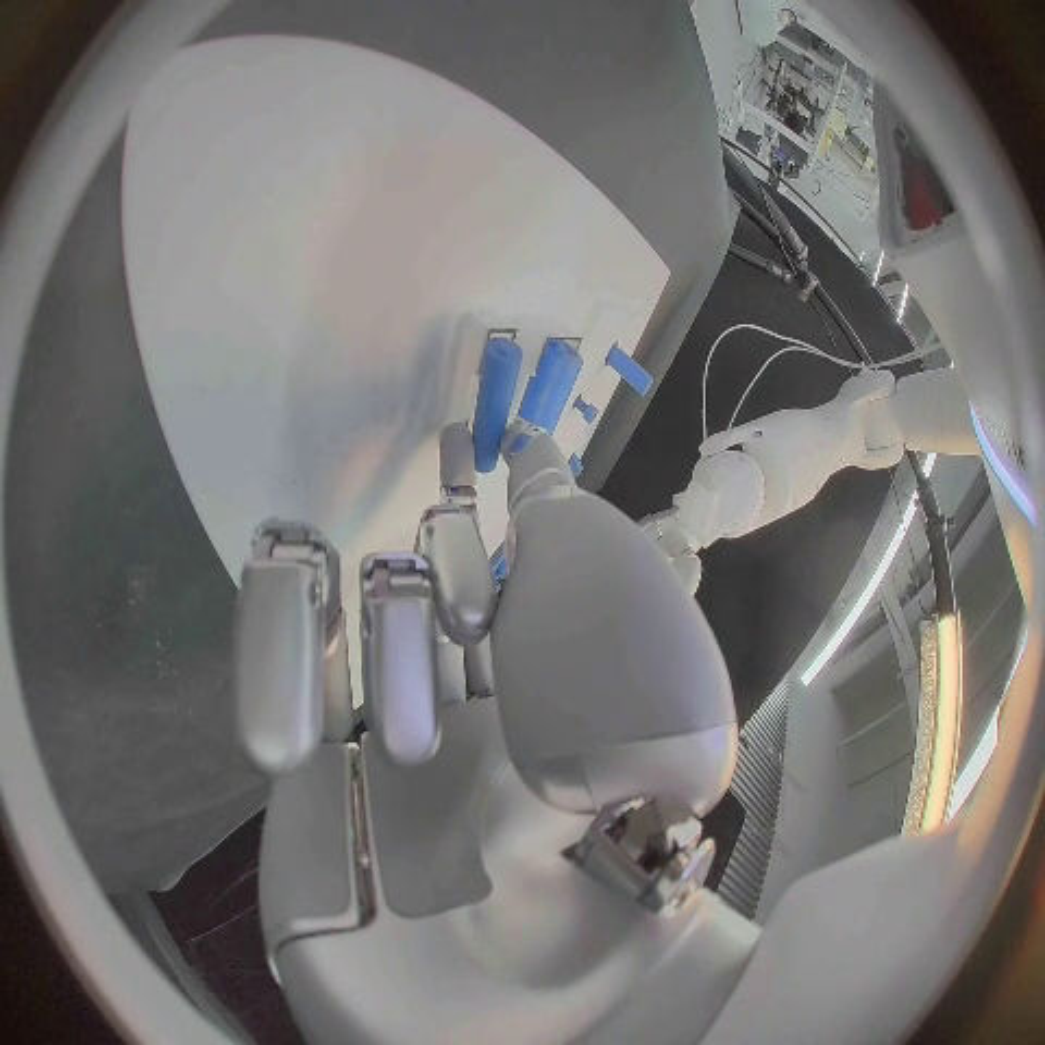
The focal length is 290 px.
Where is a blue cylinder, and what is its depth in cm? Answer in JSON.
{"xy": [549, 390], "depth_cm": 14.5}
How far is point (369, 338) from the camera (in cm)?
8.4
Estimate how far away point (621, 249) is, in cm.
16.1
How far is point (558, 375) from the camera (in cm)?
14.1
